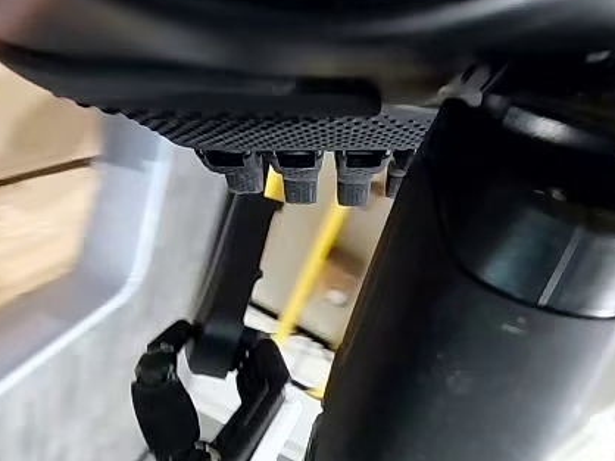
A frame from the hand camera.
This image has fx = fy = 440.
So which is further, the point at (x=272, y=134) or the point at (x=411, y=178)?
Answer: point at (x=272, y=134)
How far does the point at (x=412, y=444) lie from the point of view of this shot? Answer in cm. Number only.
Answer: 7.5
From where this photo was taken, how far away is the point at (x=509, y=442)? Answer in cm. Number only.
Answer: 7.0
